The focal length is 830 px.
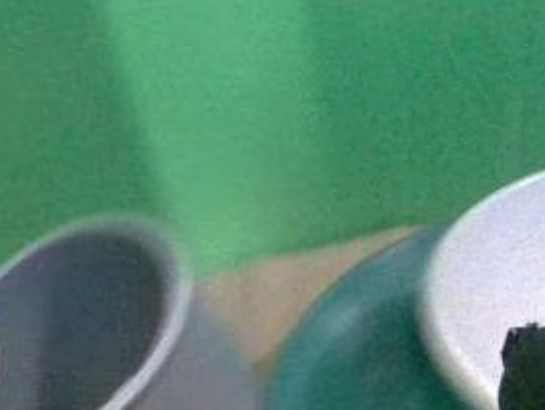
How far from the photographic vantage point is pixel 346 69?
356 millimetres

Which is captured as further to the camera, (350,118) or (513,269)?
(350,118)

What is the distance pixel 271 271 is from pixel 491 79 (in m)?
0.126

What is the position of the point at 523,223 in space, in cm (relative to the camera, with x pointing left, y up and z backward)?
(-8.1, -0.6, -27.9)

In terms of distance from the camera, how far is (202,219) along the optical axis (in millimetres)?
381

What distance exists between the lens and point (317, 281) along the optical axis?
14.78 inches

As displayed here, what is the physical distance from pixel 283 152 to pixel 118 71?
0.080m

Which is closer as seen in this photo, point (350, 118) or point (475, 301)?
point (475, 301)

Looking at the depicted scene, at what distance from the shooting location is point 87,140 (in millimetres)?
357

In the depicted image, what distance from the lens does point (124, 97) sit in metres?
0.350

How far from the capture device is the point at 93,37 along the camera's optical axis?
0.336 m

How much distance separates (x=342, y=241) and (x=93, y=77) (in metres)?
0.137

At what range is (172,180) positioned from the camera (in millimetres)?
370

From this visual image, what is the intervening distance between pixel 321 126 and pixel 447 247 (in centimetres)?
12.1

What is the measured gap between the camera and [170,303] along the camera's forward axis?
225 millimetres

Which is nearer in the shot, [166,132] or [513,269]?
[513,269]

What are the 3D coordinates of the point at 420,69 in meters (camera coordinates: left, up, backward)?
(-0.061, 0.056, -0.360)

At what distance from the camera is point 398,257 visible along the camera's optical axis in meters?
0.318

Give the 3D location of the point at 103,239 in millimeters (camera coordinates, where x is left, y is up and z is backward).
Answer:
(50, -10, -242)

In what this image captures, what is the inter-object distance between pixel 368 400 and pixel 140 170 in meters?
0.153

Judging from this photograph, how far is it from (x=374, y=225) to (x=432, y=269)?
0.461ft
